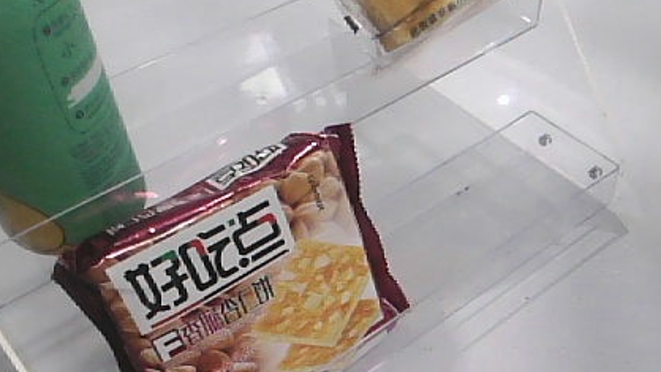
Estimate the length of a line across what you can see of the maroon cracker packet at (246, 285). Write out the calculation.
Real size ≈ 13.8 cm
Edge pixels: (116, 355), (370, 220)
Apparent size = √((370 - 116)² + (355 - 220)²) = 288 px
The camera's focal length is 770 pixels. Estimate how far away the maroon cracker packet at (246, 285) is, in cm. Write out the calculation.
Depth = focal length · real size / apparent size = 770 · 13.8 / 288 = 36.9 cm
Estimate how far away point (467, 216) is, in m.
0.512
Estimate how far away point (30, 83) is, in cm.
29.0
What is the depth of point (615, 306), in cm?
46.1
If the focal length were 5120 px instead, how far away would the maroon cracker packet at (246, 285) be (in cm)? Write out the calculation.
Depth = focal length · real size / apparent size = 5120 · 13.8 / 288 = 245.3 cm
